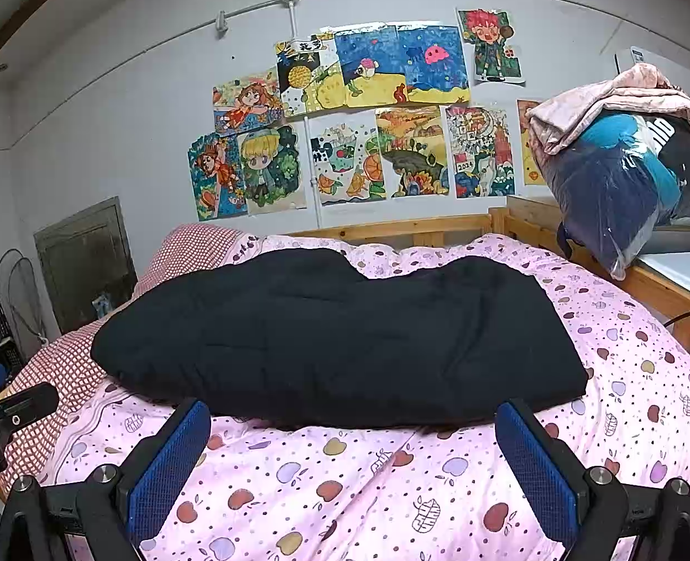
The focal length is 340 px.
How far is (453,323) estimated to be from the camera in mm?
303

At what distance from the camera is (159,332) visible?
1.039 ft

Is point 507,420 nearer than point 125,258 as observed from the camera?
Yes

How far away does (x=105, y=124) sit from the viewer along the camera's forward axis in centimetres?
126.4

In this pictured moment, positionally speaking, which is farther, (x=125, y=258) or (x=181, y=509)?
(x=125, y=258)

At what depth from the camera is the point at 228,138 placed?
125.2cm

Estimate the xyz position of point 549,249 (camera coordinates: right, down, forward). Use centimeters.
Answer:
(55.0, -9.3, 80.4)

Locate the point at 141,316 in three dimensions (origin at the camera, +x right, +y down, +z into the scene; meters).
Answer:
(-0.238, 0.039, 0.347)

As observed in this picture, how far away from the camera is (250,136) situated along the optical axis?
4.079 feet

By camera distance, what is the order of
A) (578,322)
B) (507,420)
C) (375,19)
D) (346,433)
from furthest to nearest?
(375,19) > (578,322) > (346,433) > (507,420)

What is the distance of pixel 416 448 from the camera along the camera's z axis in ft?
0.76

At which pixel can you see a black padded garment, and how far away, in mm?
(342, 339), 287 mm

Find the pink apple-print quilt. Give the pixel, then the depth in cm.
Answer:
(348, 512), 18.2 cm

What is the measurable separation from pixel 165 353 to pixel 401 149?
112.8 centimetres

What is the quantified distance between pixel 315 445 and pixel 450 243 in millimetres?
1117

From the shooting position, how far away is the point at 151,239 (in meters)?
1.43

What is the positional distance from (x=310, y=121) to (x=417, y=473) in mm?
1255

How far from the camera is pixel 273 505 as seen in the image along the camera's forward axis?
0.19 metres
